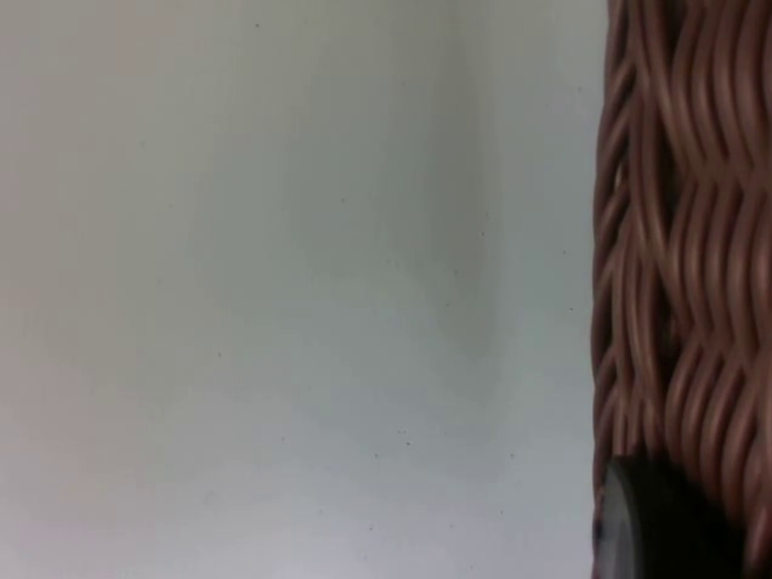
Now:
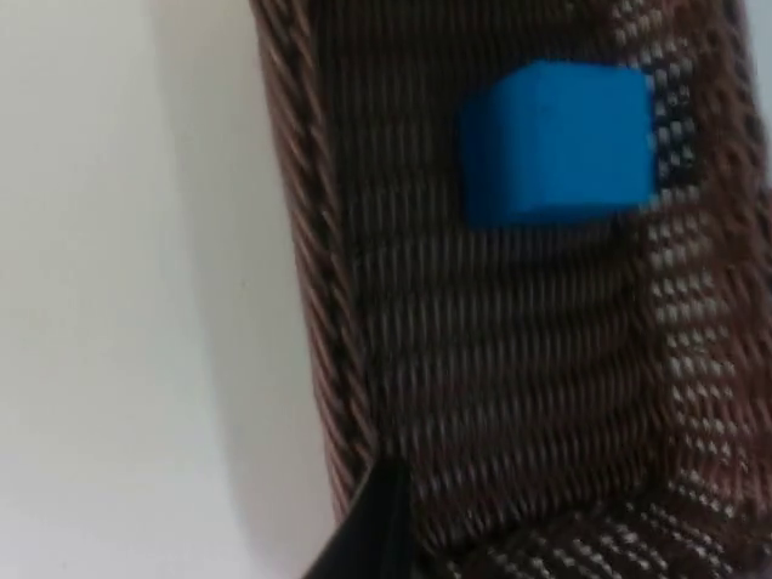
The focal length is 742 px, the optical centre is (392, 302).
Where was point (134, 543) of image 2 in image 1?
out of view
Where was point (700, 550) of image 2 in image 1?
out of view
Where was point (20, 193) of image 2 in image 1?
[3, 269]
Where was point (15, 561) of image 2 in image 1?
out of view
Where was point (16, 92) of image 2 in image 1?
[3, 168]
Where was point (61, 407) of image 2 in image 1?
[36, 479]
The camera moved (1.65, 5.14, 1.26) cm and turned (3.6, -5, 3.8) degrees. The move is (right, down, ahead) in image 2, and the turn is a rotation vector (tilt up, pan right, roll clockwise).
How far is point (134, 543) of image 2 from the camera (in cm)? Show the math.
Match in image 1: out of view, so can't triangulate
Estimated depth ≈ 26.6 cm
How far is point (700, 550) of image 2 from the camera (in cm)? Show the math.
Match in image 1: out of view, so can't triangulate
Estimated depth ≈ 29.6 cm
